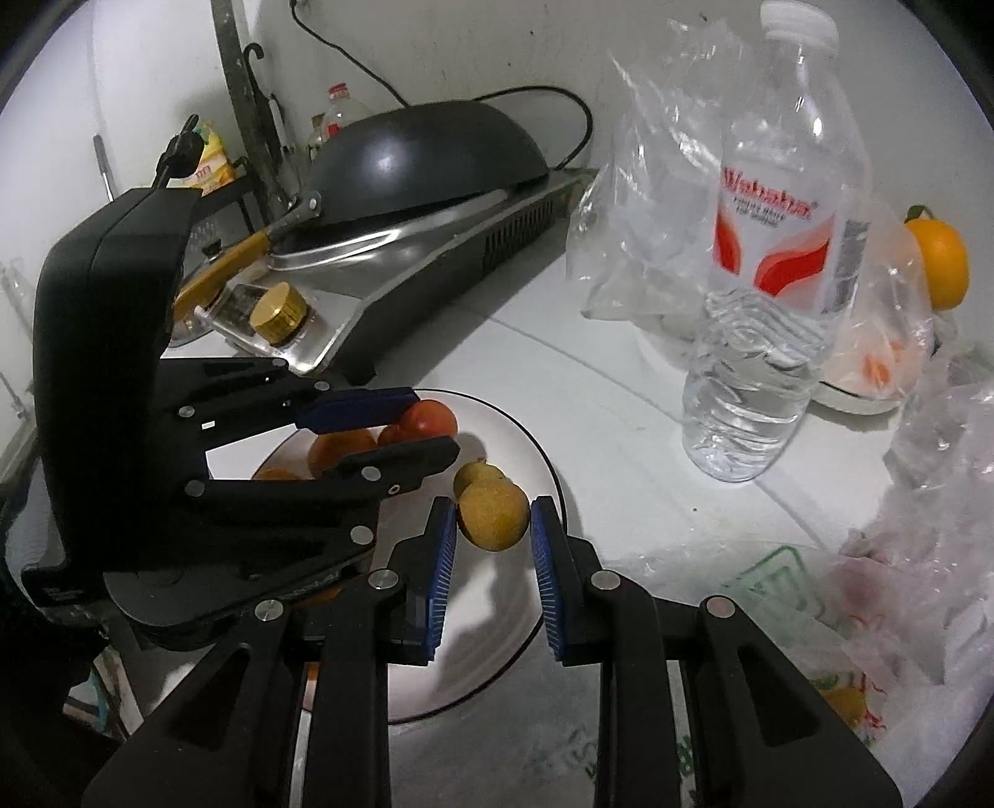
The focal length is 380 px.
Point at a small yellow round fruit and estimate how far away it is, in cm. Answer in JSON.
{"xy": [494, 514], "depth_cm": 13.7}
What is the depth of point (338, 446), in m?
0.186
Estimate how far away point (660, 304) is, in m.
0.250
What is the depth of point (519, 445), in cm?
18.1
